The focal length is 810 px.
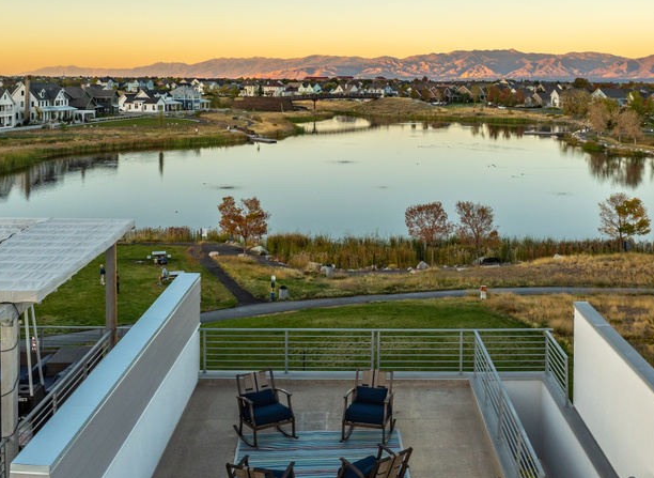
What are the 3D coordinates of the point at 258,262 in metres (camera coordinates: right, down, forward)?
(-2.87, 0.99, 33.87)

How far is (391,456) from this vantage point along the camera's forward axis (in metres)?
7.40

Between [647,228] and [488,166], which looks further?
[488,166]

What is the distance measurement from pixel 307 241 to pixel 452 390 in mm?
28609

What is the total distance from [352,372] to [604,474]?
429 cm

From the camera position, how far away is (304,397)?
427 inches

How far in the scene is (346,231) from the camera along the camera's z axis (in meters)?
44.2

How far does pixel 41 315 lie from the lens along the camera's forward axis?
906 inches

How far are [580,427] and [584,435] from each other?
0.27 metres

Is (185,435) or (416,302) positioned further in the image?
(416,302)

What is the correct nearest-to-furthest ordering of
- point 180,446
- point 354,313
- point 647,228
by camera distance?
point 180,446, point 354,313, point 647,228

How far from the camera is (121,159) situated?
3169 inches

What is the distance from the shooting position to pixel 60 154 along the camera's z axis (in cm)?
8027

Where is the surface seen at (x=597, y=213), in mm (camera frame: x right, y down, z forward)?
(16871, -1580, 50352)

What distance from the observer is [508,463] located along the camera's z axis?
8287 millimetres

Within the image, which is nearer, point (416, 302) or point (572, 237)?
point (416, 302)

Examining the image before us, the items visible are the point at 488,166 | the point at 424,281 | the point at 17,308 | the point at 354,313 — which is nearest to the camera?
the point at 17,308

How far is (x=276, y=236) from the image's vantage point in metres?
40.5

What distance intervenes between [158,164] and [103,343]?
69862 mm

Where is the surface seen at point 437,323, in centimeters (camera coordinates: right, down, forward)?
(294, 225, 2143)

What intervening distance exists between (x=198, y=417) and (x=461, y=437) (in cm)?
325

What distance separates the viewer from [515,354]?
59.7 feet

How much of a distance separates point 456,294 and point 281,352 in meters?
9.98
